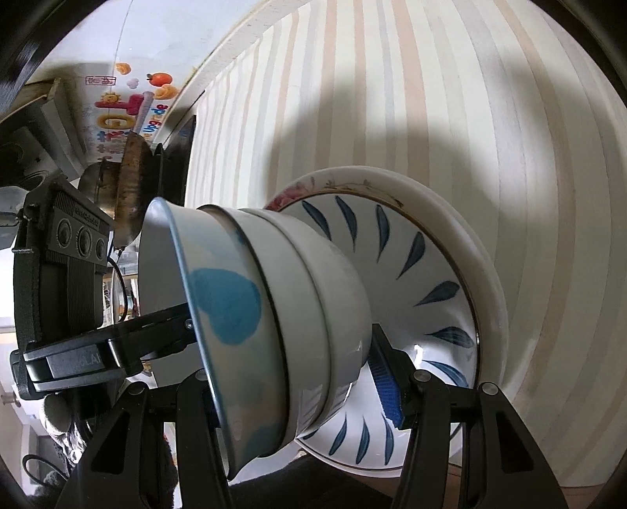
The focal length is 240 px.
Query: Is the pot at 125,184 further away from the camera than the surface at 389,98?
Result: Yes.
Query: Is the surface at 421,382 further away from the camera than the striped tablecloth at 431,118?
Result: No.
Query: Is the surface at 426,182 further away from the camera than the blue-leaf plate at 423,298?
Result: Yes.
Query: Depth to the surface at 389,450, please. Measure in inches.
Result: 4.6
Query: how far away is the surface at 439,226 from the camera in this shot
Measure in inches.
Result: 3.4
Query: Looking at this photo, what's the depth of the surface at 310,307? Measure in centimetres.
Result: 7.6
